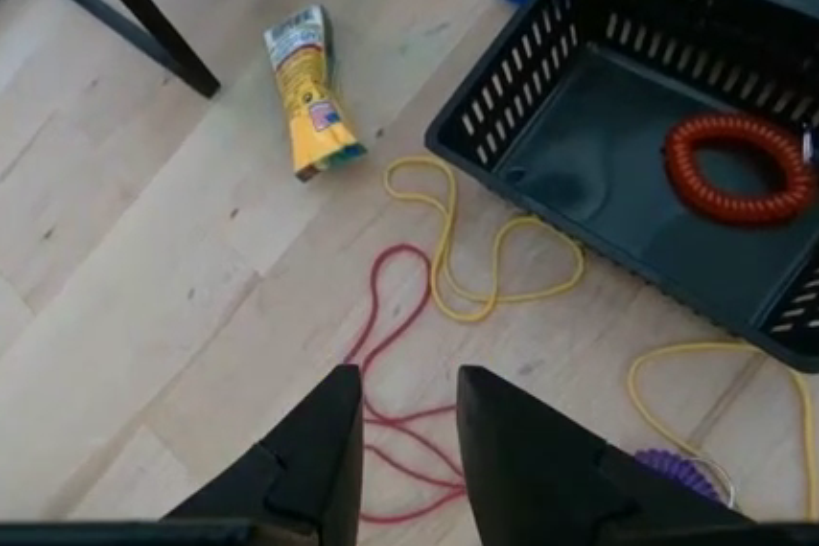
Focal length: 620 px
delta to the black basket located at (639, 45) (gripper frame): 4.6 in to the right, 2.3 in up, 7.6 in forward
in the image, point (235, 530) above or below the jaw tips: below
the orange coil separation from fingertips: 7.9 in
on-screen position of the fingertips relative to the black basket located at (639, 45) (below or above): below
